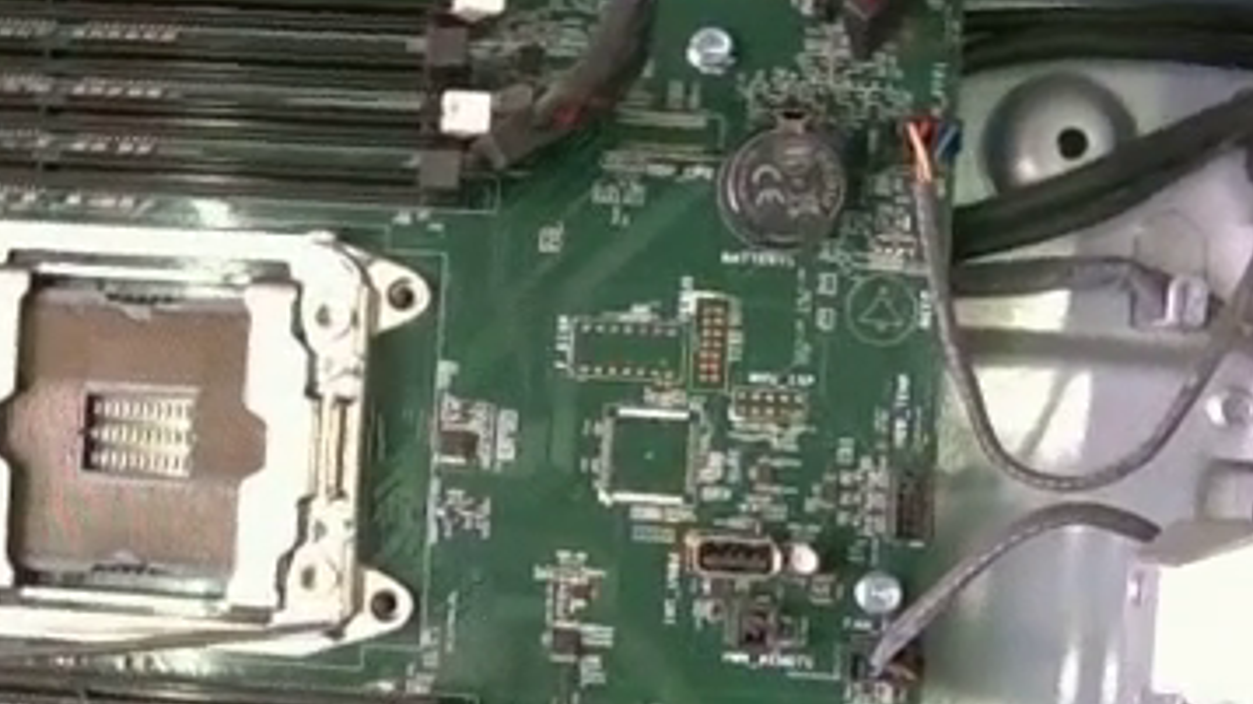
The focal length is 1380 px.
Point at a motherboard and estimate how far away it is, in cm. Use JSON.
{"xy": [82, 520], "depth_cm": 25.2}
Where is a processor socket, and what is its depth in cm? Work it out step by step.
Position in the image: (131, 397)
Opposite edges: (133, 638), (156, 229)
Span in pixels = √((156 − 133)² + (638 − 229)²) = 410 px
Real span ≈ 7.5 cm
Distance from the camera = focal length × real span / span in pixels = 1380 × 7.5 / 410 = 25.2 cm
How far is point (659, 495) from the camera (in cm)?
24.9
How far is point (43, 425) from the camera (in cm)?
25.2
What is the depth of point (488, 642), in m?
0.251
